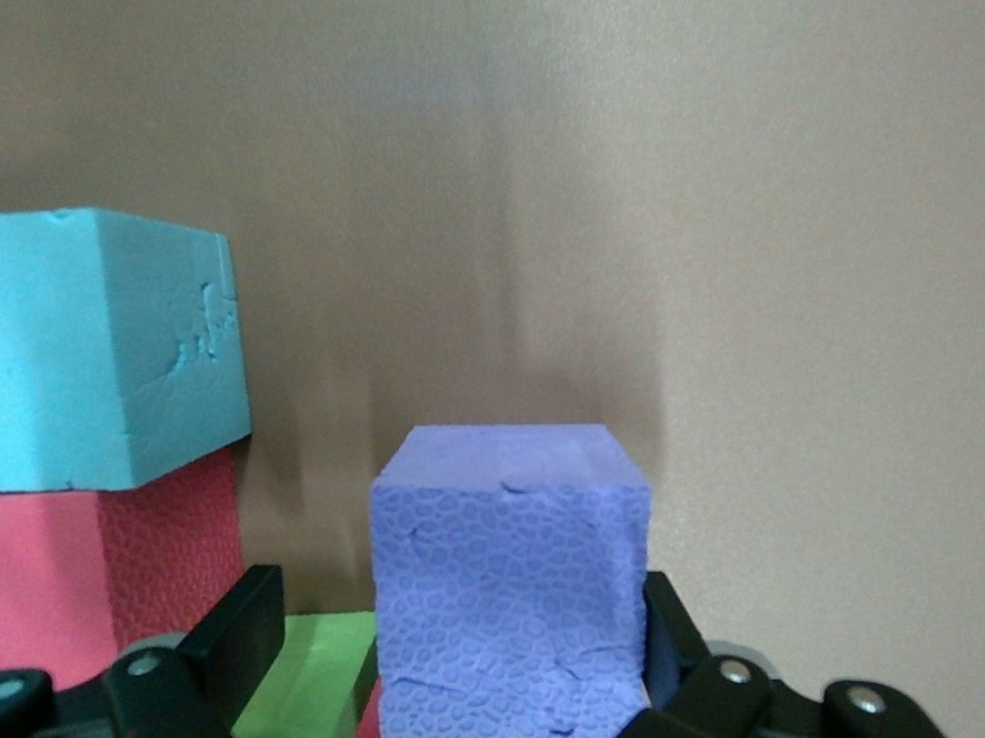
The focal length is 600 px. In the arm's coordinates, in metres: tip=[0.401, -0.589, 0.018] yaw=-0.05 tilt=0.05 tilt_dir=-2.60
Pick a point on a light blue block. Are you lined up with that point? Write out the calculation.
Light blue block: pixel (110, 346)
Where the gripper would land: (459, 601)
Offset right in the picture ≈ -0.069 m
Offset up in the picture ≈ 0.074 m
Picture right, in the arm's axes = (cos(yaw), sin(yaw)) = (cos(-0.05), sin(-0.05)) = (0.999, -0.050)
Picture up, in the arm's axes = (-sin(yaw), cos(yaw)) = (0.050, 0.999)
Move = offset right * picture right + offset up * picture up = -0.069 * (0.999, -0.050) + 0.074 * (0.050, 0.999) = (-0.065, 0.077) m
Target = tip + move = (0.401, -0.589) + (-0.065, 0.077) = (0.336, -0.512) m
Distance to move = sqrt((-0.065)^2 + 0.077^2) = 0.101 m
Lined up (within 0.02 m)? 0.101 >= 0.02, so no
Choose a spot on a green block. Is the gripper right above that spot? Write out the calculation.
Green block: pixel (317, 663)
Where the gripper would land: (459, 601)
Offset right in the picture ≈ -0.040 m
Offset up in the picture ≈ -0.018 m
Picture right, in the arm's axes = (cos(yaw), sin(yaw)) = (cos(-0.05), sin(-0.05)) = (0.999, -0.050)
Picture up, in the arm's axes = (-sin(yaw), cos(yaw)) = (0.050, 0.999)
Move = offset right * picture right + offset up * picture up = -0.040 * (0.999, -0.050) + (-0.018) * (0.050, 0.999) = (-0.041, -0.016) m
Target = tip + move = (0.401, -0.589) + (-0.041, -0.016) = (0.360, -0.605) m
Distance to move = sqrt((-0.041)^2 + (-0.016)^2) = 0.044 m
Lined up (within 0.02 m)? 0.044 >= 0.02, so no
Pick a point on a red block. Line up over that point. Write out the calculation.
Red block: pixel (146, 561)
Where the gripper would land: (459, 601)
Offset right in the picture ≈ -0.075 m
Offset up in the picture ≈ 0.019 m
Picture right, in the arm's axes = (cos(yaw), sin(yaw)) = (cos(-0.05), sin(-0.05)) = (0.999, -0.050)
Picture up, in the arm's axes = (-sin(yaw), cos(yaw)) = (0.050, 0.999)
Move = offset right * picture right + offset up * picture up = -0.075 * (0.999, -0.050) + 0.019 * (0.050, 0.999) = (-0.074, 0.023) m
Target = tip + move = (0.401, -0.589) + (-0.074, 0.023) = (0.327, -0.566) m
Distance to move = sqrt((-0.074)^2 + 0.023^2) = 0.077 m
Lined up before moving (within 0.02 m)? 0.077 >= 0.02, so no
